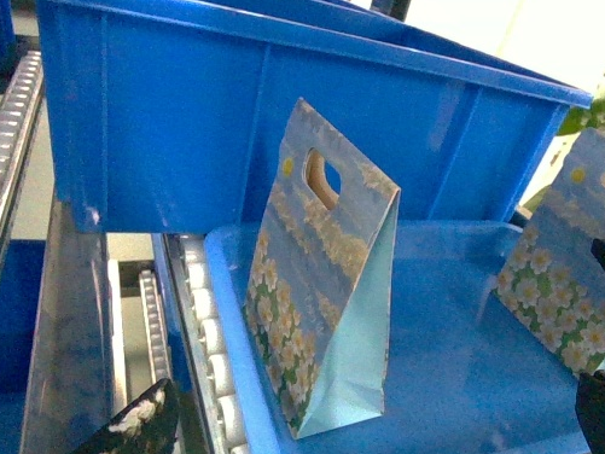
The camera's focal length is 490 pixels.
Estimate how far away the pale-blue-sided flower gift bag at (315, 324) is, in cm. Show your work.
Actual size ≈ 16.7 cm
Edges: (308, 435), (330, 125)
Size in pixels = sqrt((330 - 308)^2 + (435 - 125)^2) = 311 px
Distance = focal length * actual size / size in pixels = 490 * 16.7 / 311 = 26.3 cm
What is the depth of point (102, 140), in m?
0.330
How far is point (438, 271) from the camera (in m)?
0.477
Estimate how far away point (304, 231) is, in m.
0.262
